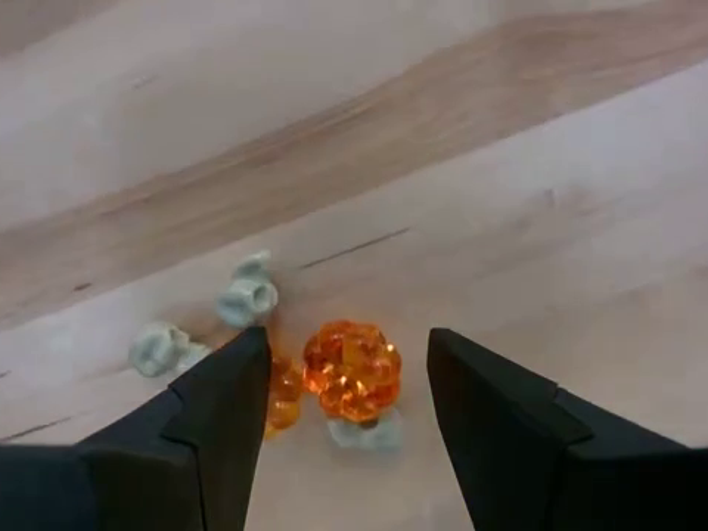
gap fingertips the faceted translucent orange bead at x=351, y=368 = 0.4 centimeters
